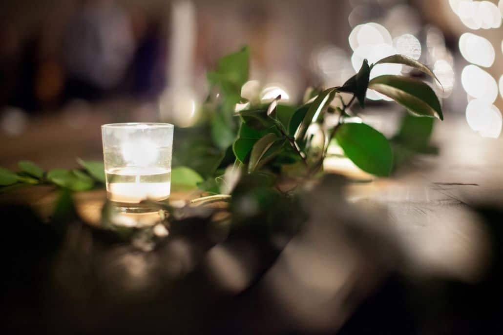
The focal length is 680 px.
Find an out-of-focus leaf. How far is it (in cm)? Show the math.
Pixel: (408, 94)
Edge pixels: (374, 78), (443, 115)
Size in the image = √((443 − 374)² + (115 − 78)²) = 78 px
True size ≈ 5.6 cm
Distance from the camera = focal length × true size ÷ size in the image = 680 × 5.6 ÷ 78 = 48.8 cm
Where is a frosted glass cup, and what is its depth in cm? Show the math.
Pixel: (137, 163)
Edge pixels: (136, 211), (138, 123)
Size in the image = √((138 − 136)² + (211 − 123)²) = 88 px
True size ≈ 6.6 cm
Distance from the camera = focal length × true size ÷ size in the image = 680 × 6.6 ÷ 88 = 51.0 cm
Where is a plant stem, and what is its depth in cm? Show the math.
Pixel: (332, 133)
Edge pixels: (311, 174), (353, 95)
Size in the image = √((353 − 311)² + (174 − 95)²) = 89 px
True size ≈ 7.1 cm
Distance from the camera = focal length × true size ÷ size in the image = 680 × 7.1 ÷ 89 = 54.2 cm
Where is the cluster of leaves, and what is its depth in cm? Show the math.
Pixel: (291, 123)
Edge pixels: (175, 151), (442, 115)
Size in the image = √((442 − 175)² + (151 − 115)²) = 269 px
True size ≈ 20.9 cm
Distance from the camera = focal length × true size ÷ size in the image = 680 × 20.9 ÷ 269 = 52.8 cm
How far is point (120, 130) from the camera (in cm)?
50.2
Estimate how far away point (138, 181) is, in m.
0.499
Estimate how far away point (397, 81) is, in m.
0.488
